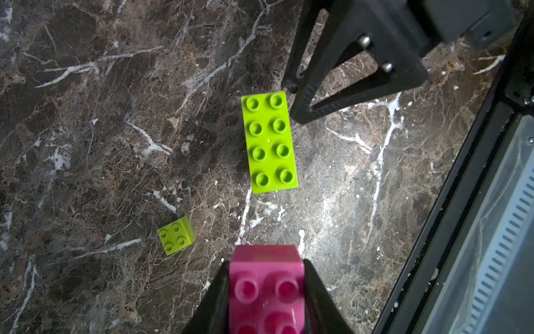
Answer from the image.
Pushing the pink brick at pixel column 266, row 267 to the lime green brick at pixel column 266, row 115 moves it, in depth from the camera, farther
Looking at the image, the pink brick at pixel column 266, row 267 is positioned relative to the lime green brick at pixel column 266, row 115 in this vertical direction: down.
